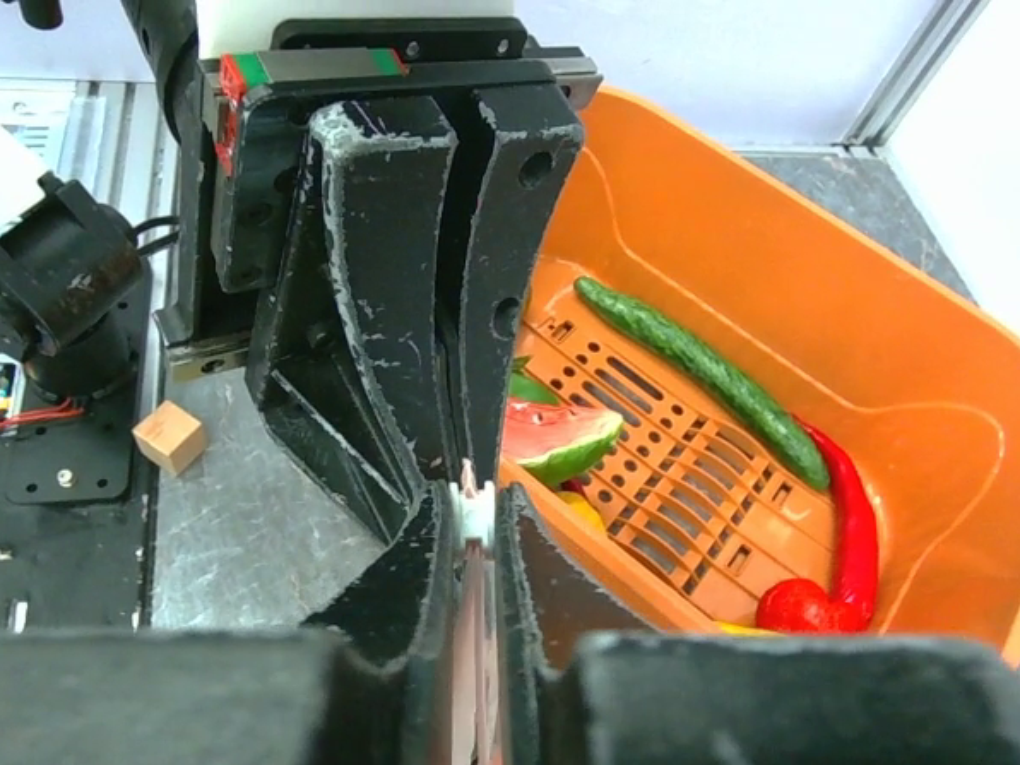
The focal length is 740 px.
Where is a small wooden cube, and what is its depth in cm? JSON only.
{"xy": [170, 435], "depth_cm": 45.4}
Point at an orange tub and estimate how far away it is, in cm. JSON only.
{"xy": [885, 360], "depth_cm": 47.0}
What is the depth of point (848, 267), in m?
0.451
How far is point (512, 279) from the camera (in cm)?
15.0
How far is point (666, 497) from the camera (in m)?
0.491
